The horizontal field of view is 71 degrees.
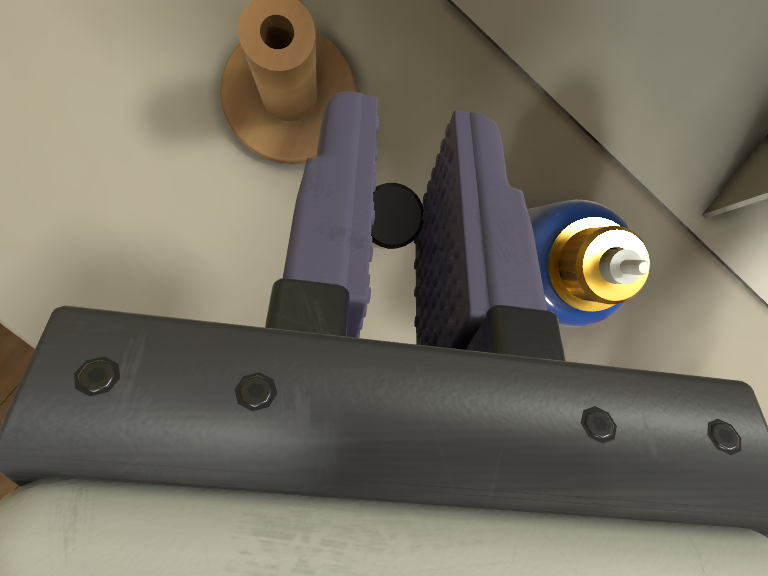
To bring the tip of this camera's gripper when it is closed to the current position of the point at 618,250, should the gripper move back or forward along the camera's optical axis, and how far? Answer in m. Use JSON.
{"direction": "forward", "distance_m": 0.055}

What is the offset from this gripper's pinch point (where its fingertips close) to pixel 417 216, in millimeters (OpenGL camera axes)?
(5, -11, -2)

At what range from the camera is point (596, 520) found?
0.064 meters

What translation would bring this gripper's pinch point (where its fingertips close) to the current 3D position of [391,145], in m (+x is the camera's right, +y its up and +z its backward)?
(0.000, 0.043, -0.139)

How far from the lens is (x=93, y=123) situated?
250 mm

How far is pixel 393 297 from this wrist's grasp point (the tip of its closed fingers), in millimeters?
148

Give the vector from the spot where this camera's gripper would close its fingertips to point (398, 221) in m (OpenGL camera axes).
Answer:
(0.000, -0.013, -0.002)

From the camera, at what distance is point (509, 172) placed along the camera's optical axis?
0.275m

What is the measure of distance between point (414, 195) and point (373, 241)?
0.015 metres

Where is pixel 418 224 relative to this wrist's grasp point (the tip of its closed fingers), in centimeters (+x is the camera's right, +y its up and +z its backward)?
(0.5, -1.3, -0.2)

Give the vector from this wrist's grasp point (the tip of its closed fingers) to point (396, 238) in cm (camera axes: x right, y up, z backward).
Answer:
(-0.1, -1.7, -0.2)

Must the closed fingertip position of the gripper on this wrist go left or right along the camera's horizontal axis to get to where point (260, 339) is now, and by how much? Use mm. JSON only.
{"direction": "left", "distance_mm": 19}

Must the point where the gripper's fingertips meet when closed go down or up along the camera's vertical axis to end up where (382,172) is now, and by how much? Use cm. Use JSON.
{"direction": "up", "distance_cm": 2.9}

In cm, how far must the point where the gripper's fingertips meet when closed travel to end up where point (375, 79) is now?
15.5

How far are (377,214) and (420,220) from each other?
0.011 meters

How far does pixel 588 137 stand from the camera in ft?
0.916

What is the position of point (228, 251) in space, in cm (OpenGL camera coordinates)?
(-7.6, 1.8, -26.1)

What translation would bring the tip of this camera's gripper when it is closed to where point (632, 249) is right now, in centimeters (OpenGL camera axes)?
(8.4, -1.5, -6.1)

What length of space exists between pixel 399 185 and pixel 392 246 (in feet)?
0.049

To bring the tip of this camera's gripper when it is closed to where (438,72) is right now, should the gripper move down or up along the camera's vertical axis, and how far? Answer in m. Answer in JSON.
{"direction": "up", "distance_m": 0.079}
